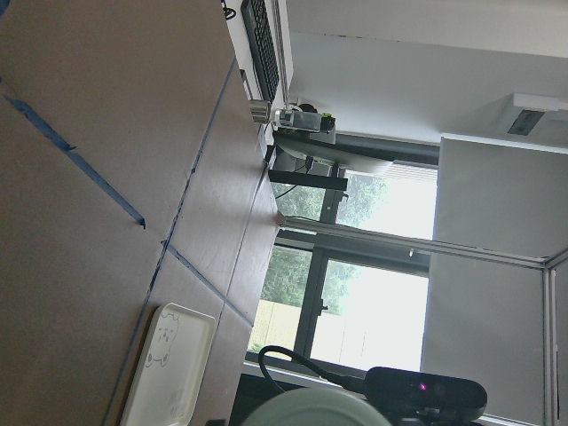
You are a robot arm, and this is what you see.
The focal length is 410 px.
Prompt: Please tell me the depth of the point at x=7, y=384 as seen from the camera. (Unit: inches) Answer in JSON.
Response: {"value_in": 14.7}

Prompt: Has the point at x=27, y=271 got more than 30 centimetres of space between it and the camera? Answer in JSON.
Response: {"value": true}

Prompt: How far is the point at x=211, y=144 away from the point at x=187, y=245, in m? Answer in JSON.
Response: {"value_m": 0.190}

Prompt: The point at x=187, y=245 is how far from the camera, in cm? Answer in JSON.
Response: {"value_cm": 72.9}

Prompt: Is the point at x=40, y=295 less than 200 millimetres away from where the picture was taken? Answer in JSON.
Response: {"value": false}

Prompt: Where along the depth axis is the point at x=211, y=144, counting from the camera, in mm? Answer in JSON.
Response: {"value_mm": 760}

